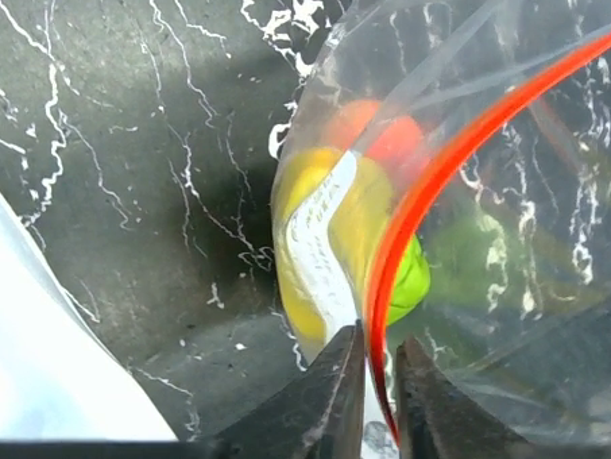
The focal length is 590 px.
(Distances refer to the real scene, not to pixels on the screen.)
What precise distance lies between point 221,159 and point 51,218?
0.295 feet

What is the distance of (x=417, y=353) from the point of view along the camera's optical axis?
11.7cm

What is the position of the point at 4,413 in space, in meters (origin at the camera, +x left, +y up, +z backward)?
(0.143, -0.089, -0.294)

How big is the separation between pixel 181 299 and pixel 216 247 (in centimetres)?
3.4

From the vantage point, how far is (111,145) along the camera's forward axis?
1.013ft

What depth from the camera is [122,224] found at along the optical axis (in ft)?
1.031

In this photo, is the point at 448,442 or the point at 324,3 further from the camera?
the point at 324,3

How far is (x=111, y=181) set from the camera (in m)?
0.310

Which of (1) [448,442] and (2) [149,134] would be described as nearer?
(1) [448,442]

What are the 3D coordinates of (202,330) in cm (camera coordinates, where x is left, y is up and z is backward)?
(5.7, -5.7, -33.9)

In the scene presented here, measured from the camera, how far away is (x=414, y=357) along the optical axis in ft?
0.381

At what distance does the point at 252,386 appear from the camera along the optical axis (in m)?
0.356

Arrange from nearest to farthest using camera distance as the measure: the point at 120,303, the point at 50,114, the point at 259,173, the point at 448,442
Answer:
the point at 448,442 < the point at 50,114 < the point at 120,303 < the point at 259,173

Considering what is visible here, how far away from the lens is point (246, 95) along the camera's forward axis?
0.338 m

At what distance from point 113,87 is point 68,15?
3.6cm

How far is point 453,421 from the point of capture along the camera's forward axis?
8.2cm

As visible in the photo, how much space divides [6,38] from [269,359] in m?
0.212

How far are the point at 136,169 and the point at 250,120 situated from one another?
0.068 metres

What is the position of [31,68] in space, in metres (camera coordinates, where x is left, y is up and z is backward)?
(0.124, 0.073, -0.290)

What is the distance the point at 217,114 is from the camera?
0.331 meters

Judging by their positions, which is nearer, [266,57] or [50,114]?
[50,114]

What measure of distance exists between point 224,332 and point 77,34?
0.558 ft

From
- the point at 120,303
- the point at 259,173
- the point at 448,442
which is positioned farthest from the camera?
the point at 259,173
